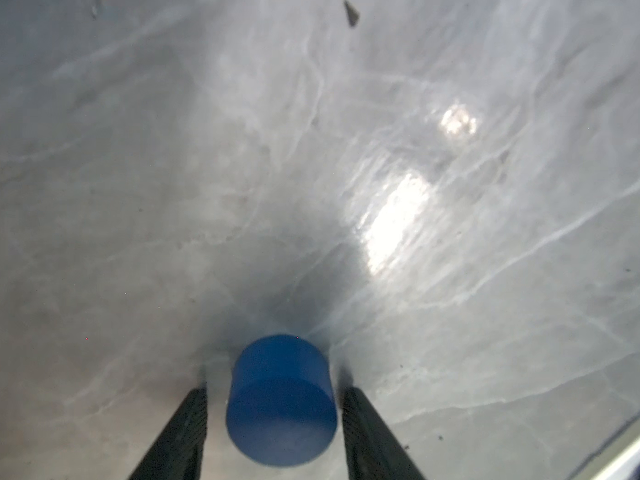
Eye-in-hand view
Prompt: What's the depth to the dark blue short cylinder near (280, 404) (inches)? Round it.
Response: 3 inches

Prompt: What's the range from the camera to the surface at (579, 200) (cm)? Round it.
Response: 9 centimeters

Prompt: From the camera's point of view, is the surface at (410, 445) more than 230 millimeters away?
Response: nope

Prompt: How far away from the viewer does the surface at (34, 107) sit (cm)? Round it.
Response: 6 centimeters

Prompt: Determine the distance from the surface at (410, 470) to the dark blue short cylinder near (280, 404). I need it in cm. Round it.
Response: 3 centimeters

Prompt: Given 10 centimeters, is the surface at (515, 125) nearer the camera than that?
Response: yep

